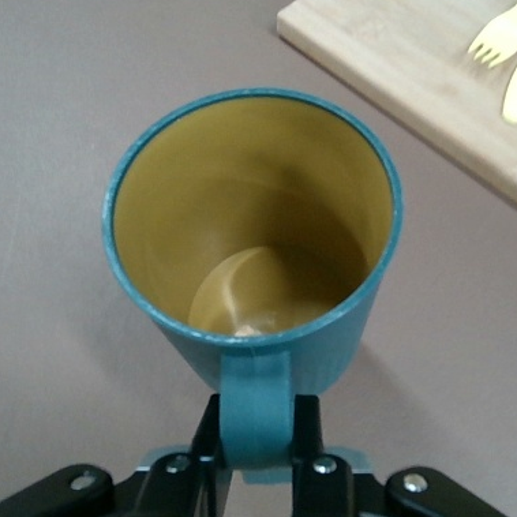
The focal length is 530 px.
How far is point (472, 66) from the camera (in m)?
0.33
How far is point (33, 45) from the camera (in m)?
0.35
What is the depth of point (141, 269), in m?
0.17
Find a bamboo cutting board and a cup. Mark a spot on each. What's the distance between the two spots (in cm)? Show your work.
Bamboo cutting board: at (390, 23), depth ≈ 34.3 cm
Cup: at (254, 208), depth ≈ 22.3 cm
Offset across the image ≈ 15.1 cm
Depth offset = 34.3 - 22.3 = 12.0 cm
Distance = √(offset across the image² + depth offset²) = √(15.1² + 12.0²) = 19.3 cm
